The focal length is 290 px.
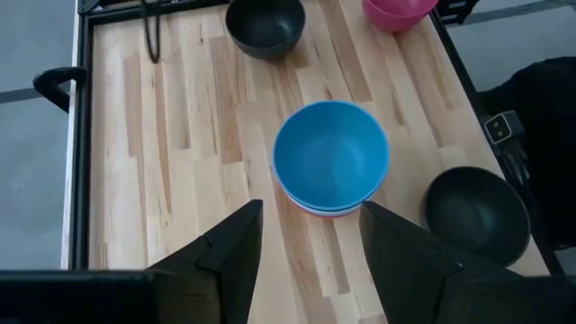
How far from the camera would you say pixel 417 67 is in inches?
23.34

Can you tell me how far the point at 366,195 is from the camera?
0.36m

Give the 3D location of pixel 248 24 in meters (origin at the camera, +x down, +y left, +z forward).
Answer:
(-0.285, 0.084, 0.591)

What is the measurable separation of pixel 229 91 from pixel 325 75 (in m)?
0.20

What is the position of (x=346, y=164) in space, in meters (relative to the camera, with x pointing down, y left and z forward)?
(0.000, -0.083, 0.432)

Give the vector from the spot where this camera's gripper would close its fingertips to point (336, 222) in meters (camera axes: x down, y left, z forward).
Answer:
(0.079, -0.068, 0.382)

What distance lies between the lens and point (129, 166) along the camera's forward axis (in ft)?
1.73

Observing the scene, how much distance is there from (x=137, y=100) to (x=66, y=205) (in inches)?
9.00

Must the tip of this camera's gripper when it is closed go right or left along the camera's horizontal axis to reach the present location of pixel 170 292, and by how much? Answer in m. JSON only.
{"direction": "left", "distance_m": 0.028}

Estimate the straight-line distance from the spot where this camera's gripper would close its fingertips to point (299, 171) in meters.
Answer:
0.31

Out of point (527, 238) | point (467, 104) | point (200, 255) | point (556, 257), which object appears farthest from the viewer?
point (467, 104)

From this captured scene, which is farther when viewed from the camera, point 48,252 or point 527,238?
point 48,252

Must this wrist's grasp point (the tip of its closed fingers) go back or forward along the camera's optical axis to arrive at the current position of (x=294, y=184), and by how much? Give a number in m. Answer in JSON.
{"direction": "forward", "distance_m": 0.298}

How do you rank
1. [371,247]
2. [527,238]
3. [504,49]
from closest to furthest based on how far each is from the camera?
[371,247] → [527,238] → [504,49]

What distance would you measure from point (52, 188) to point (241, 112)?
1360 millimetres

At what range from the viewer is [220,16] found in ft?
2.11

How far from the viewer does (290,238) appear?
48.4 cm

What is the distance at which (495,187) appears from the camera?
444 millimetres

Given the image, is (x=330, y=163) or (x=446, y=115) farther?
(x=446, y=115)

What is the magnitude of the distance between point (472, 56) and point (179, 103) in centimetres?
176.1

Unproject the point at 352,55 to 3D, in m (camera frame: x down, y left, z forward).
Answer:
(-0.227, -0.130, 0.605)

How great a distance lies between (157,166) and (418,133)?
48.6 cm

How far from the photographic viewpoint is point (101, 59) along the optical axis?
60.8cm

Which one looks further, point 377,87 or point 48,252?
point 48,252

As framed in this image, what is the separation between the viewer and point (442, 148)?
0.53m

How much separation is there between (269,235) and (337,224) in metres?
0.12

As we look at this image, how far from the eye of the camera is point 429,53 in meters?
0.60
